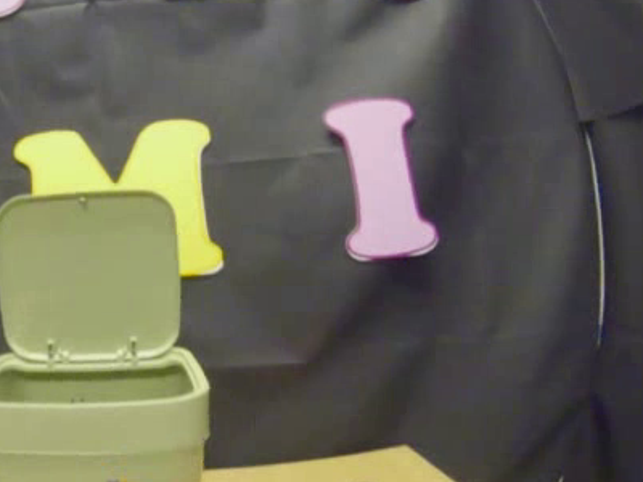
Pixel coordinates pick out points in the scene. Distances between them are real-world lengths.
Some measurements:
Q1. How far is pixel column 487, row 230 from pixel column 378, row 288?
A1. Approximately 25.2 centimetres

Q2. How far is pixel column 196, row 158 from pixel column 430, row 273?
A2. Approximately 46.7 centimetres

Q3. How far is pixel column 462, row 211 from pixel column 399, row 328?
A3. Approximately 25.5 centimetres

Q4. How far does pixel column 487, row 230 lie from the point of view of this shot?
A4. Approximately 92.9 centimetres

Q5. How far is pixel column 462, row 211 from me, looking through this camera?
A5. Approximately 91.8 centimetres

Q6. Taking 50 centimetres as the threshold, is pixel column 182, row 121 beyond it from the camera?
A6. Yes

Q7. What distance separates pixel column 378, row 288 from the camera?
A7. Approximately 88.6 centimetres

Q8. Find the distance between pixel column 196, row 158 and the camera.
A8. Approximately 85.4 centimetres

